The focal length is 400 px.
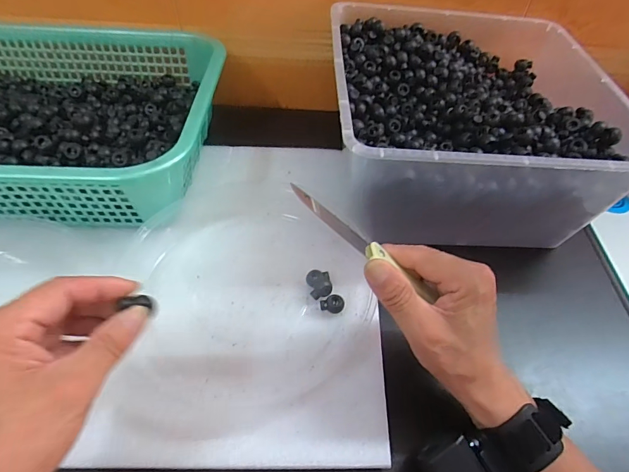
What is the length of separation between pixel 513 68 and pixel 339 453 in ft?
1.724

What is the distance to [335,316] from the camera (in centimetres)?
37.3

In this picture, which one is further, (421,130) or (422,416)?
(421,130)

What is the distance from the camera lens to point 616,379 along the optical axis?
344 millimetres

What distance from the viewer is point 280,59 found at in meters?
0.584

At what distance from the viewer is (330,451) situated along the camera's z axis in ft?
0.985

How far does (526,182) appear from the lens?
353 mm

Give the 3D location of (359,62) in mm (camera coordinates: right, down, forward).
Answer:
(53, -200, 465)

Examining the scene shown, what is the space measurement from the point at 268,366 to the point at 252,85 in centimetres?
42.9

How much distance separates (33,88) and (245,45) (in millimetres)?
284

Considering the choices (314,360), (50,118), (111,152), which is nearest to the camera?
(314,360)

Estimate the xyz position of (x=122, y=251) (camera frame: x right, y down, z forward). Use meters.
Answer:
(-0.190, 0.016, 0.409)

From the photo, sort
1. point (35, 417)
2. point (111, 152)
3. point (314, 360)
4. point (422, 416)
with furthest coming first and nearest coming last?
1. point (111, 152)
2. point (314, 360)
3. point (422, 416)
4. point (35, 417)

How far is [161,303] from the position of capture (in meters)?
0.376

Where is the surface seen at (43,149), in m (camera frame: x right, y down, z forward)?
(-0.274, -0.087, 0.424)

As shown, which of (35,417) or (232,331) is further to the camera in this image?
(232,331)

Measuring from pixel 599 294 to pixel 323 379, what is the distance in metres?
0.299

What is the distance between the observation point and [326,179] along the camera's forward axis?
0.496 meters

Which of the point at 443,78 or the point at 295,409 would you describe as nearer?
the point at 295,409

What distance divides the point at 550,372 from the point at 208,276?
339mm

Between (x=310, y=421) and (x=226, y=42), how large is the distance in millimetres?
496

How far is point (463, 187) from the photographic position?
0.356m

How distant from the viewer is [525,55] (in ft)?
1.720
